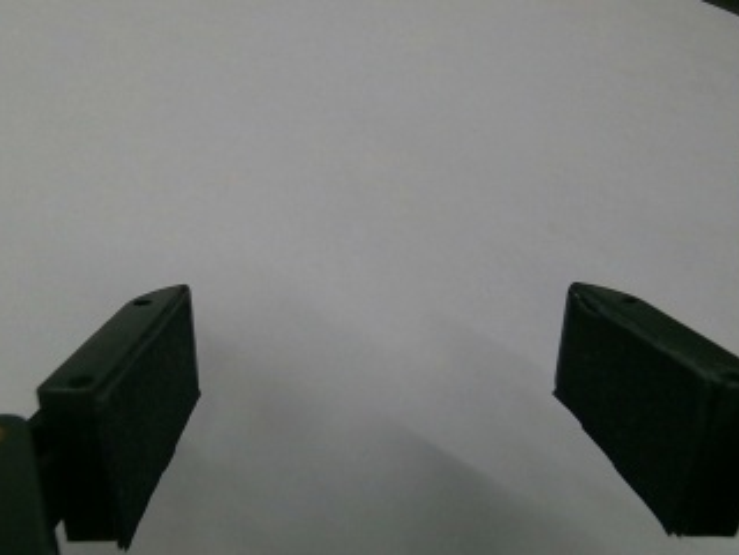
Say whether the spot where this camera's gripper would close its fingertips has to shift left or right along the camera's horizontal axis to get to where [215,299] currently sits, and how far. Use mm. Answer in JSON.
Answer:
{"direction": "left", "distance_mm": 45}

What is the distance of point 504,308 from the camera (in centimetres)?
16.6

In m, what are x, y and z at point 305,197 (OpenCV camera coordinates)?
(-0.022, -0.027, 0.172)

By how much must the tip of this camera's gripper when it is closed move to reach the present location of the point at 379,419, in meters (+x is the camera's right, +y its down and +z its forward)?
(0.002, 0.031, 0.020)

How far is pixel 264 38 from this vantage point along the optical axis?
22.4 cm

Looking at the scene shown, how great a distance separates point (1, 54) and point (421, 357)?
187mm

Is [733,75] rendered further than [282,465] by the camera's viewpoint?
Yes

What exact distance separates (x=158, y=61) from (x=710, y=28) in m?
0.383

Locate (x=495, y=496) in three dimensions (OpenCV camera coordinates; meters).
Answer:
(0.032, 0.055, 0.129)

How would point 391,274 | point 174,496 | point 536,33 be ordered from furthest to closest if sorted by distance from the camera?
point 536,33 → point 391,274 → point 174,496

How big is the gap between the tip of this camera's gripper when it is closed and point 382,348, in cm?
3.6

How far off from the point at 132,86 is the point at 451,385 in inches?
6.18

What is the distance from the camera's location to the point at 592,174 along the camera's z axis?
0.735 feet

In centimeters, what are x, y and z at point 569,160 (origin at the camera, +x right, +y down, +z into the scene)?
(8.7, -5.1, 22.6)

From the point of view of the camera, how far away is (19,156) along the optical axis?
151mm

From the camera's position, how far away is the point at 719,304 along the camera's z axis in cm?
19.4

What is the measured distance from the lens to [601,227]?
204 mm

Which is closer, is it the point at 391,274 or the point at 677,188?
the point at 391,274

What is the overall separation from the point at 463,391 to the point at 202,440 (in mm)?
72

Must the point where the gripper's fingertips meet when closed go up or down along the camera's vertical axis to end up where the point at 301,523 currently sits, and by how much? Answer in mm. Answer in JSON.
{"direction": "down", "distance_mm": 50}

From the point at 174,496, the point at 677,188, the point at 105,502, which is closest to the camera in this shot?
the point at 105,502

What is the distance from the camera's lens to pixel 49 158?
15.4cm

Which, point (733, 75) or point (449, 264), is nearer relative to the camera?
point (449, 264)

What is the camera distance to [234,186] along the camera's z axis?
0.167 metres

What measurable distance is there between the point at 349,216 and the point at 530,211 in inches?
2.89

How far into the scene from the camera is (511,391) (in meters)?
0.149

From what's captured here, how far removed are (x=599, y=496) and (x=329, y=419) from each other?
0.075 m
